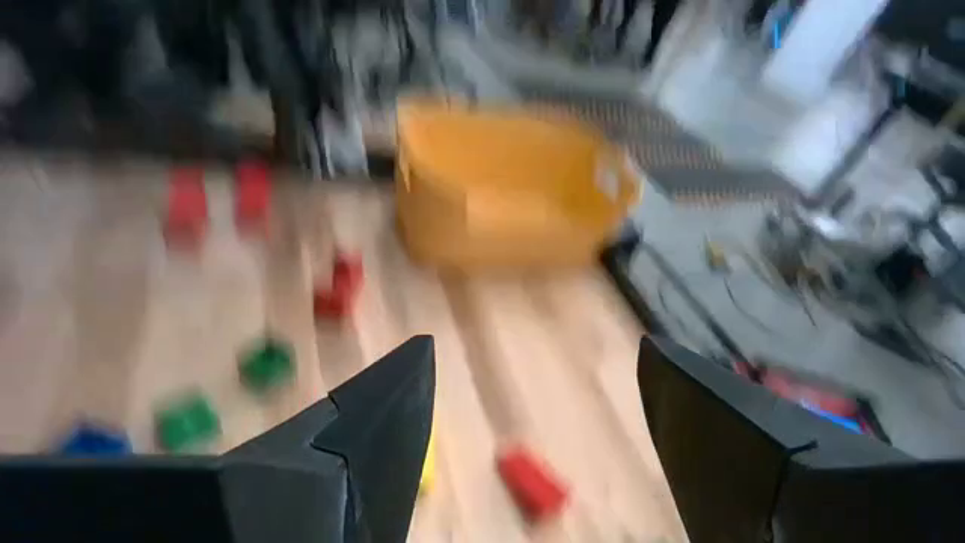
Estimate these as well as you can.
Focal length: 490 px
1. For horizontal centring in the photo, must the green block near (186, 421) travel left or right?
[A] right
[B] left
A
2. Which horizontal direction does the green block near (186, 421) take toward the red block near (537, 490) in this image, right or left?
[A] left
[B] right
B
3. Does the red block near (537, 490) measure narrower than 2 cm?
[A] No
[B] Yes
A
